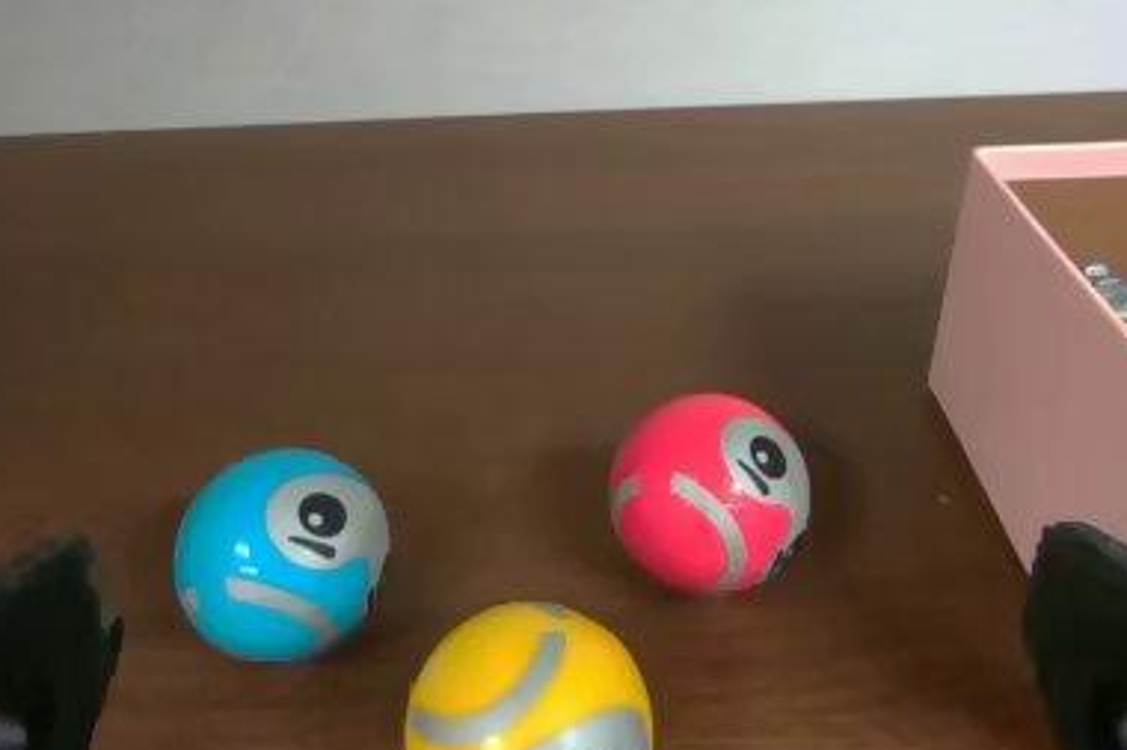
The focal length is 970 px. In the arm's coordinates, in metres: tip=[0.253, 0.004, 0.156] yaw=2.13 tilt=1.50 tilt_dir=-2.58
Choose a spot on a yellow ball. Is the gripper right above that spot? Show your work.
Yellow ball: pixel (526, 695)
Going straight down, the gripper lands: below the picture
Error right in the picture ≈ -0.014 m
Error up in the picture ≈ 0.066 m
Picture right, in the arm's axes = (cos(yaw), sin(yaw)) = (cos(2.13), sin(2.13)) = (-0.531, 0.848)
Picture up, in the arm's axes = (-sin(yaw), cos(yaw)) = (-0.848, -0.531)
Move = error right × picture right + error up × picture up = -0.014 × (-0.531, 0.848) + 0.066 × (-0.848, -0.531) = (-0.049, -0.047) m
Goal = tip + move = (0.253, 0.004) + (-0.049, -0.047) = (0.204, -0.043) m
Length of the move = √((-0.049)² + (-0.047)²) = 0.068 m
Lined up (within 0.02 m)? 0.068 ≥ 0.02, so no
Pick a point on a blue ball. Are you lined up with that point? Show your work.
Blue ball: pixel (283, 546)
Going straight down, the gripper lands: below the picture
Error right in the picture ≈ -0.081 m
Error up in the picture ≈ 0.111 m
Picture right, in the arm's axes = (cos(yaw), sin(yaw)) = (cos(2.13), sin(2.13)) = (-0.531, 0.848)
Picture up, in the arm's axes = (-sin(yaw), cos(yaw)) = (-0.848, -0.531)
Move = error right × picture right + error up × picture up = -0.081 × (-0.531, 0.848) + 0.111 × (-0.848, -0.531) = (-0.051, -0.128) m
Goal = tip + move = (0.253, 0.004) + (-0.051, -0.128) = (0.202, -0.124) m
Length of the move = √((-0.051)² + (-0.128)²) = 0.138 m
Lined up (within 0.02 m)? 0.138 ≥ 0.02, so no
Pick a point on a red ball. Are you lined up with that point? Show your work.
Red ball: pixel (710, 490)
Going straight down, the gripper lands: below the picture
Error right in the picture ≈ 0.033 m
Error up in the picture ≈ 0.132 m
Picture right, in the arm's axes = (cos(yaw), sin(yaw)) = (cos(2.13), sin(2.13)) = (-0.531, 0.848)
Picture up, in the arm's axes = (-sin(yaw), cos(yaw)) = (-0.848, -0.531)
Move = error right × picture right + error up × picture up = 0.033 × (-0.531, 0.848) + 0.132 × (-0.848, -0.531) = (-0.129, -0.042) m
Goal = tip + move = (0.253, 0.004) + (-0.129, -0.042) = (0.124, -0.038) m
Length of the move = √((-0.129)² + (-0.042)²) = 0.136 m
Lined up (within 0.02 m)? 0.136 ≥ 0.02, so no
